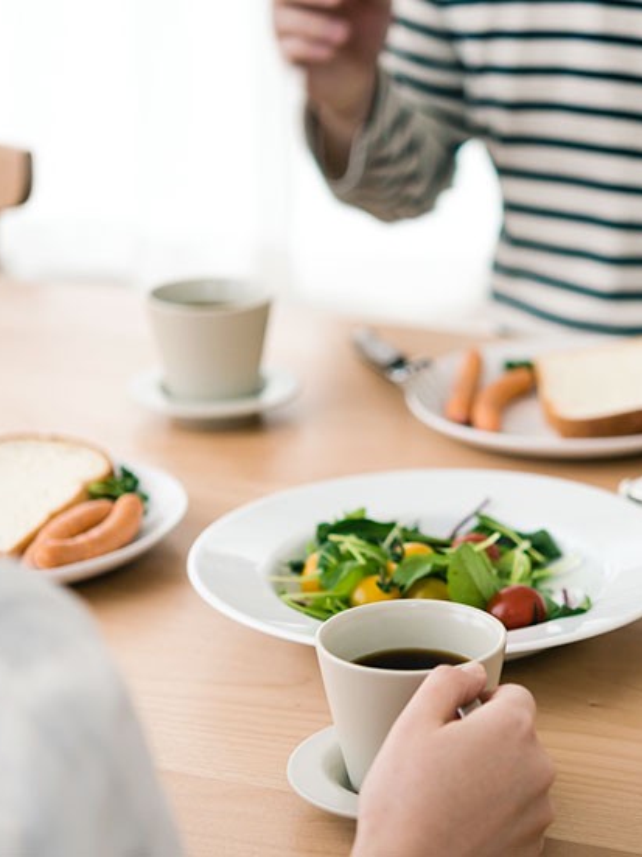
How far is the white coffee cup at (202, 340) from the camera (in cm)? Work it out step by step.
Opposite edges: (148, 314), (271, 314)
Real size ≈ 9.9 cm
Size in the image = 271 − 148 = 123 px
Focal length ≈ 1470 px
Distance from the camera = focal length × real size / size in the image = 1470 × 9.9 / 123 = 118.3 cm
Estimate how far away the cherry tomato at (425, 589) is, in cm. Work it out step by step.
Opposite edges: (405, 594), (450, 597)
Real size ≈ 2.6 cm
Size in the image = √((450 − 405)² + (597 − 594)²) = 45 px
Distance from the camera = focal length × real size / size in the image = 1470 × 2.6 / 45 = 84.9 cm
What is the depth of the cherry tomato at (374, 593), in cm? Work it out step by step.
Opposite edges: (351, 603), (396, 593)
Real size ≈ 2.7 cm
Size in the image = √((396 − 351)² + (603 − 593)²) = 46 px
Distance from the camera = focal length × real size / size in the image = 1470 × 2.7 / 46 = 86.3 cm
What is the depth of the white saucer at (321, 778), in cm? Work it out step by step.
Opposite edges: (320, 730), (351, 820)
Real size ≈ 4.5 cm
Size in the image = √((351 − 320)² + (820 − 730)²) = 95 px
Distance from the camera = focal length × real size / size in the image = 1470 × 4.5 / 95 = 69.6 cm
